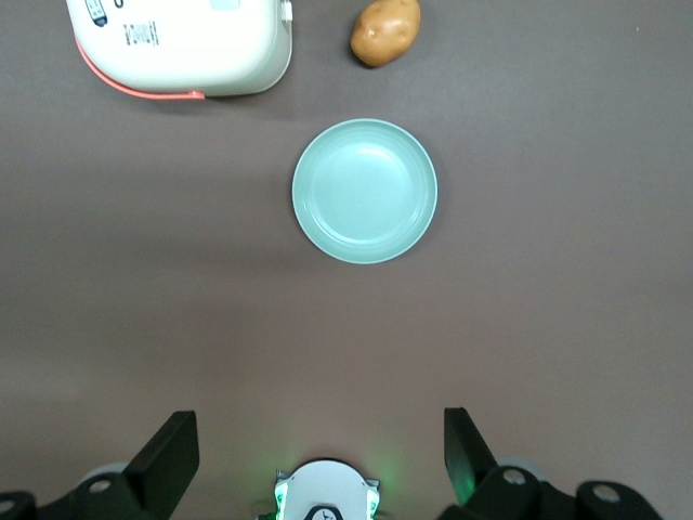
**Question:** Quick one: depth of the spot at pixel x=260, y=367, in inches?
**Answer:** 26.7 inches.

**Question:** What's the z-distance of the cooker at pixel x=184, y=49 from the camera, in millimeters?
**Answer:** 377 millimeters.

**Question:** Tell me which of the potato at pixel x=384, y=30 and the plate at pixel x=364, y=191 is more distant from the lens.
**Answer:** The plate.

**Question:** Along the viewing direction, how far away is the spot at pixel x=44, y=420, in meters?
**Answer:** 0.716 meters.

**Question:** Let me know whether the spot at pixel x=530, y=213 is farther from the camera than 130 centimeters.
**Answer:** No.

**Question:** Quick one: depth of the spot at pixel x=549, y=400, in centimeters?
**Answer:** 68.9 centimeters.

